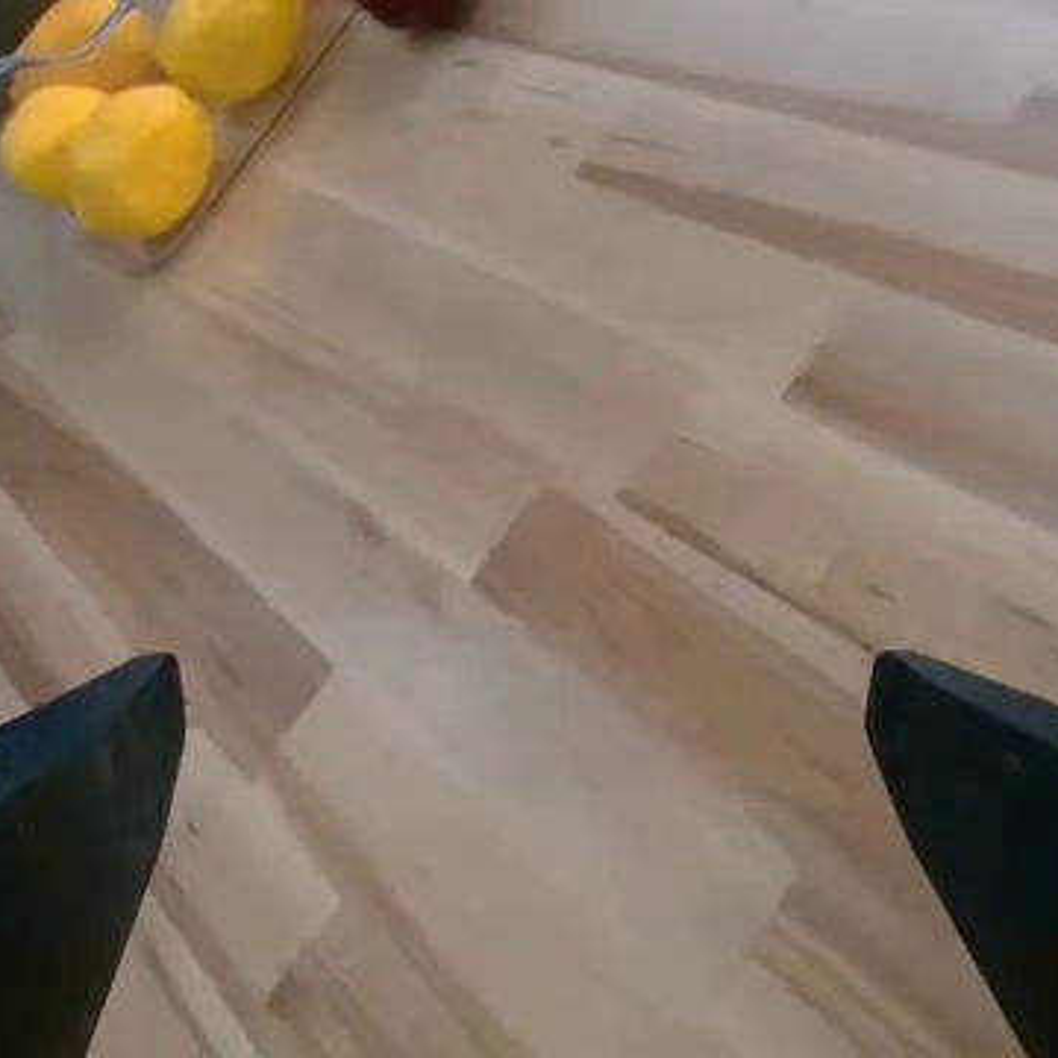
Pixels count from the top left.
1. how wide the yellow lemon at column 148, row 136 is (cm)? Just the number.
5.8
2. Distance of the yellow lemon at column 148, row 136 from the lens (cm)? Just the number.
39.7
